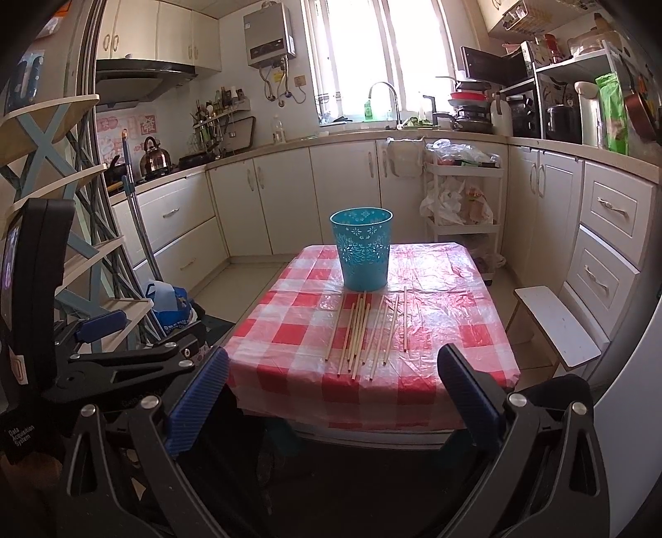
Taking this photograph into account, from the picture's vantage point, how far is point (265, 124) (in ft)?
5.649

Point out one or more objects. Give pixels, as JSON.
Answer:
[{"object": "white stool", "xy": [555, 323]}]

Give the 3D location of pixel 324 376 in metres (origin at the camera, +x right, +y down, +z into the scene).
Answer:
(-0.012, 0.148, 0.359)

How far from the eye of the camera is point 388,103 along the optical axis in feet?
5.039

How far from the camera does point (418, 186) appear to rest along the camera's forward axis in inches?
49.27

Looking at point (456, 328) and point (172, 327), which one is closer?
point (456, 328)

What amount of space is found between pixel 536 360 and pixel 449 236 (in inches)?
28.87

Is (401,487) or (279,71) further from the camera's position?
(279,71)

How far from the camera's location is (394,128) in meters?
1.520

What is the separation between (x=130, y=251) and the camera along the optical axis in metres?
0.969

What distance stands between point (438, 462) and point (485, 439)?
654 mm

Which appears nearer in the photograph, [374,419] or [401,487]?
[374,419]

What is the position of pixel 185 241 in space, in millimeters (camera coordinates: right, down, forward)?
(-897, -215, 1356)

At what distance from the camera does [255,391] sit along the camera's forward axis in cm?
39.4

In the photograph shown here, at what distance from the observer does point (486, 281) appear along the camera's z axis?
46.72 inches

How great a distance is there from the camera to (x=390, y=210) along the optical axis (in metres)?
1.371

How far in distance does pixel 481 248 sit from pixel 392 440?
101.6cm

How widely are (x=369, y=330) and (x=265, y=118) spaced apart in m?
1.944
